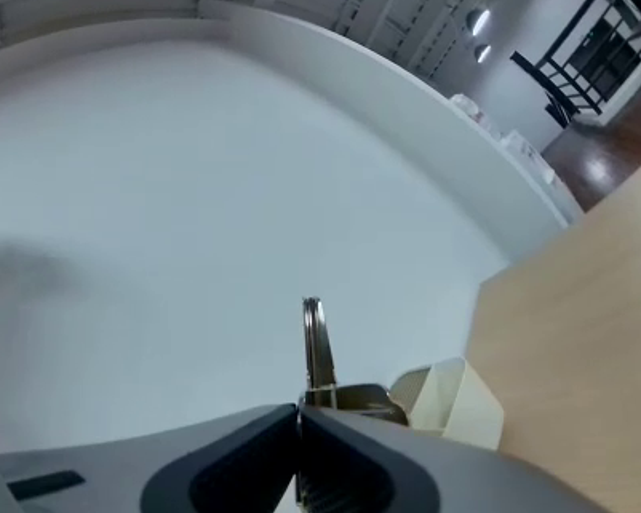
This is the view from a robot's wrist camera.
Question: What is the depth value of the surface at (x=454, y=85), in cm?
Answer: The camera is 478.5 centimetres from the surface at (x=454, y=85).

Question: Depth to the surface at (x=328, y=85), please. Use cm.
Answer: I'd estimate 102.5 centimetres.

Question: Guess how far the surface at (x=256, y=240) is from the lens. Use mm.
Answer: About 396 millimetres.

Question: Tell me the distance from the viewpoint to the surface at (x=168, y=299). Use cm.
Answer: About 27.9 centimetres from the camera.

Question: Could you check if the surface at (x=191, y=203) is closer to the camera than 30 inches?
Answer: Yep.

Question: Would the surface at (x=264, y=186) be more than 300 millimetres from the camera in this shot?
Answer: Yep.

